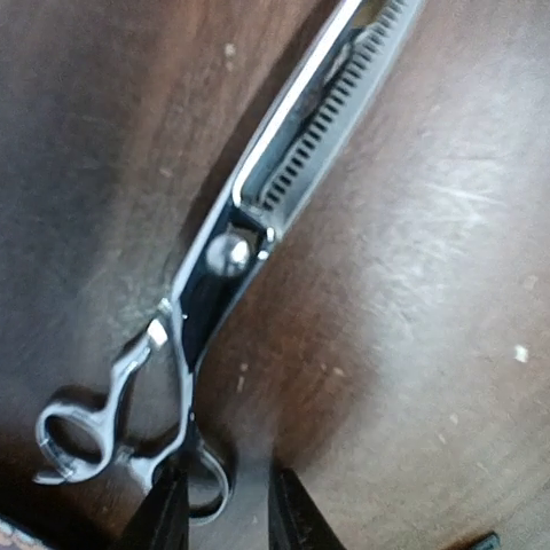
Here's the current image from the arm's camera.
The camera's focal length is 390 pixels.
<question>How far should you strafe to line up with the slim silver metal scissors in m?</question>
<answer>Maybe 0.014 m right.</answer>
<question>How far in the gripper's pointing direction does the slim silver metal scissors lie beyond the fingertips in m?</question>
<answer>0.008 m in the pointing direction.</answer>
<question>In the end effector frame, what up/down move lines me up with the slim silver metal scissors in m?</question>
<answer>The slim silver metal scissors is 0.086 m up.</answer>
